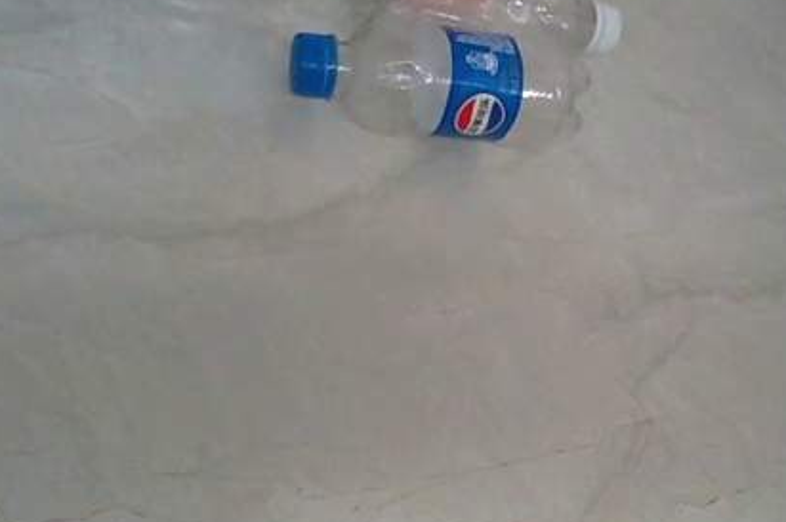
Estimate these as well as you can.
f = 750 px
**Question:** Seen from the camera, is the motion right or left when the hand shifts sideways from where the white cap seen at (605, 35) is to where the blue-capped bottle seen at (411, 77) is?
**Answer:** Left

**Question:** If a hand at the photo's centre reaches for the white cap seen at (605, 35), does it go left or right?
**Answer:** Right

